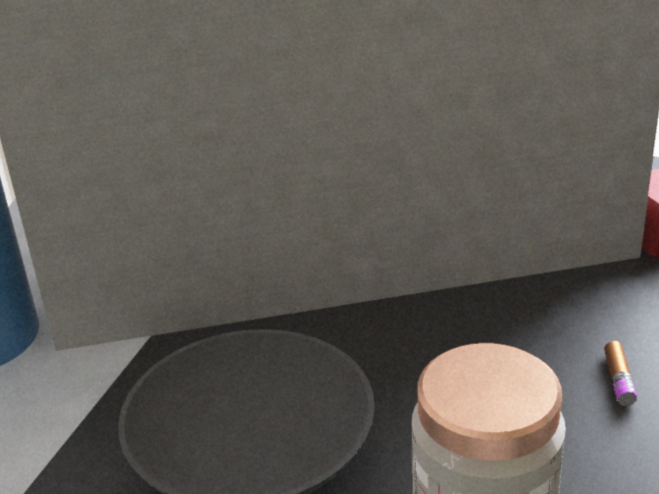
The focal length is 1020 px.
Prompt: distance camera the jar at (x=487, y=423)
Tell me briefly.
Response: It's 389 millimeters away.

Prompt: distance between pixel (x=147, y=213) and the jar at (x=487, y=423)? Tell me briefly.
Response: I'd say 270 millimeters.

Prompt: Compute the depth of pixel (x=449, y=370) in camera coordinates. Tell me briefly.
Response: Somewhere near 416 millimeters.

Prompt: Compute the depth of the bowl at (x=247, y=416) in camera coordinates. Tell me briefly.
Response: Roughly 559 millimeters.

Prompt: Tell me the distance between the camera and pixel (x=254, y=130). Tell me briefly.
Response: Somewhere near 569 millimeters.

Prompt: Find the depth of pixel (x=147, y=213). Tell me briefly.
Response: It's roughly 584 millimeters from the lens.

